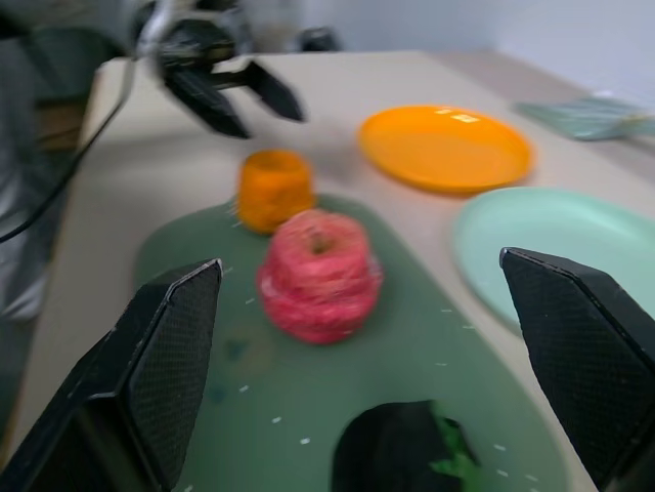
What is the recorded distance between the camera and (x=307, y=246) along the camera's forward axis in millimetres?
232

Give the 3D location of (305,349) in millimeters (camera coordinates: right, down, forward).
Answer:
(-10, 65, 254)

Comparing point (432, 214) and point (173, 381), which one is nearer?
point (173, 381)

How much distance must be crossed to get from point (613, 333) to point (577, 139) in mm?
550

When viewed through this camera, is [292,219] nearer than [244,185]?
Yes

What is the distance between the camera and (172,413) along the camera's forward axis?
0.07 meters

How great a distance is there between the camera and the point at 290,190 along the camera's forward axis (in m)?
0.31

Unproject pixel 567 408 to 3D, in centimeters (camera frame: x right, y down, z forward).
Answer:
(4.6, 3.1, 7.5)

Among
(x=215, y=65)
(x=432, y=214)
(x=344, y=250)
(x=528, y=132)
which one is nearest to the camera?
(x=344, y=250)

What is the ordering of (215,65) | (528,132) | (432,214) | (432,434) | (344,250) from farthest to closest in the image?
(528,132) → (432,214) → (215,65) → (344,250) → (432,434)

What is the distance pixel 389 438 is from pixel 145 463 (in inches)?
5.00

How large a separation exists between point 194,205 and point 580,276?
0.34m

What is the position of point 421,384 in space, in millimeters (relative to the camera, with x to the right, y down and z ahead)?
(58, 83, 238)

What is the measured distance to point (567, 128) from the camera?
528 mm

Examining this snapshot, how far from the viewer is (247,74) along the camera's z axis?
34.3 centimetres

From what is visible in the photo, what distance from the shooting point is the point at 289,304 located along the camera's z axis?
0.788ft

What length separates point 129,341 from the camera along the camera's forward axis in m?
0.06

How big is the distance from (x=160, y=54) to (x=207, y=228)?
13.5 centimetres

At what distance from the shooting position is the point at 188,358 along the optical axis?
0.251 ft

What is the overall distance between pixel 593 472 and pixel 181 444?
0.07 m

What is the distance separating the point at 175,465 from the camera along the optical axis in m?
0.07

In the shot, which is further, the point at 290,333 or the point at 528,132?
the point at 528,132

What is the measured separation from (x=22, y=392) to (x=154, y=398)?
0.748 ft
